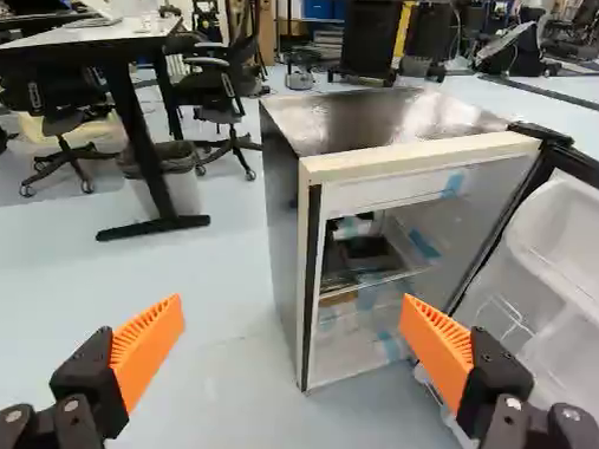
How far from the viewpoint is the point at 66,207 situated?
5.483ft

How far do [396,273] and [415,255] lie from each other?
13.6 cm

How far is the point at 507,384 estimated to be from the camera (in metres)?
0.109

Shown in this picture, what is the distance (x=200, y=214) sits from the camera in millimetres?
1644

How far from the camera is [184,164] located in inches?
53.14

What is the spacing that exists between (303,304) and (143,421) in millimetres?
662

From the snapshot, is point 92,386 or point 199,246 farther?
point 199,246

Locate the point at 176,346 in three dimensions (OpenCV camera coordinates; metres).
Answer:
(-0.445, 0.444, 0.992)

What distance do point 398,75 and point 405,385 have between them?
13.347ft

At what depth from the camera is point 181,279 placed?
49.04 inches

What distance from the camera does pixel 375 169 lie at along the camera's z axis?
43.3 cm

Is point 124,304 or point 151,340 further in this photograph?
point 124,304

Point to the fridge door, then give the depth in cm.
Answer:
(585, 297), 45.2 cm

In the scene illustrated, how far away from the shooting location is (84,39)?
732mm

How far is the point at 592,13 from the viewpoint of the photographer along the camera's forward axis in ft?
18.088

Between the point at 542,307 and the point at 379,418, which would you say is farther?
the point at 379,418

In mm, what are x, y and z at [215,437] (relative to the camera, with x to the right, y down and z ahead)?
(-241, 614, 774)

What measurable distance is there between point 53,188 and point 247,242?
1.463m
